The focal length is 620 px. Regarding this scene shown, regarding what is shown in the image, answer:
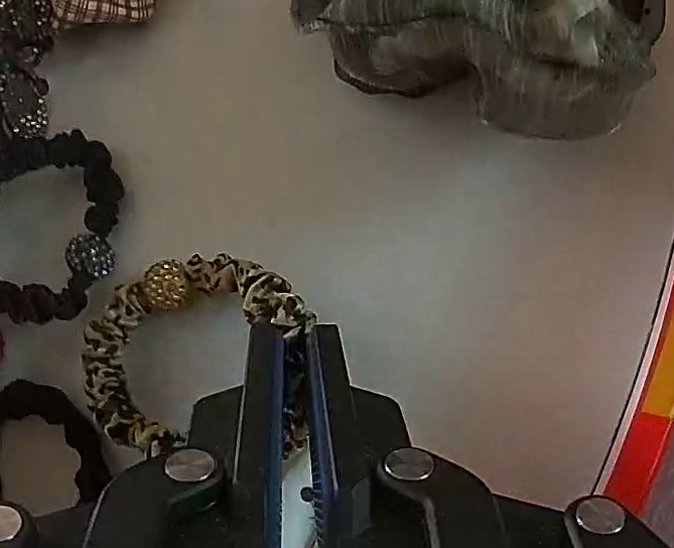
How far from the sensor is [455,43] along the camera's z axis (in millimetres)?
115

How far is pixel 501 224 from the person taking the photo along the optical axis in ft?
0.474

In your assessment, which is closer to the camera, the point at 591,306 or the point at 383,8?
the point at 383,8

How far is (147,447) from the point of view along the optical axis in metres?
0.134

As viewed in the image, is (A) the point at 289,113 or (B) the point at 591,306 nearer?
(B) the point at 591,306

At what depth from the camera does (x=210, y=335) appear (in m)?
0.154

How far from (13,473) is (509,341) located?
0.142 metres

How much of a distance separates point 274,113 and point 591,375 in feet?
0.349

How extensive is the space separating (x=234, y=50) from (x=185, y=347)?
0.286 ft

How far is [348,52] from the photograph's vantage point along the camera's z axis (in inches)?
5.20

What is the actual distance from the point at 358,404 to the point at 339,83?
0.094 metres

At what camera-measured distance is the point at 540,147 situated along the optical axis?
14.6cm

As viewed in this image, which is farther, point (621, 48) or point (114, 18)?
point (114, 18)

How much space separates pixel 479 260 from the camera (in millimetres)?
144

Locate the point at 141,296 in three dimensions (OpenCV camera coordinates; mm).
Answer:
(-50, 7, 153)

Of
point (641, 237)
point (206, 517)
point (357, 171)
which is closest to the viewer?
point (206, 517)

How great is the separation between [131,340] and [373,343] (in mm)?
63

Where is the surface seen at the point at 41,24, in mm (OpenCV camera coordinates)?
(-96, -79, 173)

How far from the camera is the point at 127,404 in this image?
0.461 feet

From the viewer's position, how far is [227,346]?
0.152m

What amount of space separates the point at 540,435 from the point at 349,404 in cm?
5.8

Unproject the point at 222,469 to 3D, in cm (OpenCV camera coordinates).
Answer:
(-1.5, 2.7, 8.1)

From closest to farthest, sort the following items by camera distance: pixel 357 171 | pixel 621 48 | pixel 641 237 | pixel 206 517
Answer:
pixel 206 517
pixel 621 48
pixel 641 237
pixel 357 171
